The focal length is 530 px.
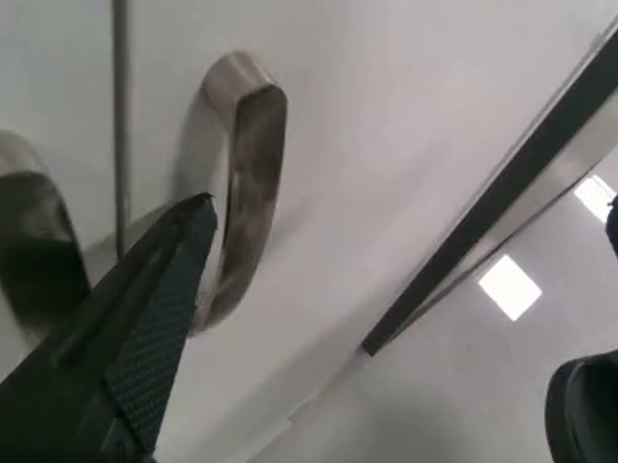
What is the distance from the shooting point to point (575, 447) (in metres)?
0.306

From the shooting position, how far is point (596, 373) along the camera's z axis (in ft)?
1.058

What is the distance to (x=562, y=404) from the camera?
32.9cm

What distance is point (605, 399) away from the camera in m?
0.317
